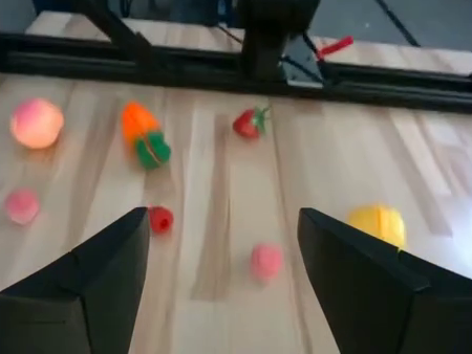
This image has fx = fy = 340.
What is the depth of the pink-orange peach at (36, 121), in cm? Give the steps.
Physical size ≈ 5.2 cm
Endpoints: (25, 145), (47, 100)
Apparent size = √((47 - 25)² + (145 - 100)²) = 50 px
Distance from the camera = focal length · physical size / apparent size = 340 · 5.2 / 50 = 35.4 cm
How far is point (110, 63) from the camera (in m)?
0.46
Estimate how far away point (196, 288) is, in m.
0.27
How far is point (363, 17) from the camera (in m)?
2.51
